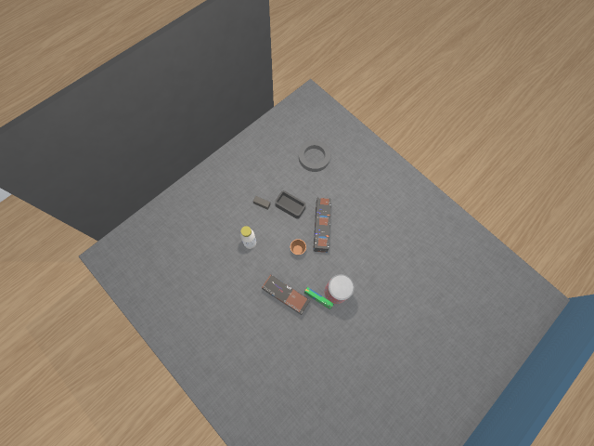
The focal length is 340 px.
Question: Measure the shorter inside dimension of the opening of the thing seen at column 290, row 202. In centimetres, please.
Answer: Roughly 4.3 cm.

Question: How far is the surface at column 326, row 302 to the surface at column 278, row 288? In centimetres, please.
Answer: Roughly 14.9 cm.

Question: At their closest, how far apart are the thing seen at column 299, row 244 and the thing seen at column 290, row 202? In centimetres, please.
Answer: Roughly 8.3 cm.

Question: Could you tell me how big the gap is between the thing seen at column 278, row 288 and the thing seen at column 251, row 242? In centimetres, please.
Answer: Roughly 11.0 cm.

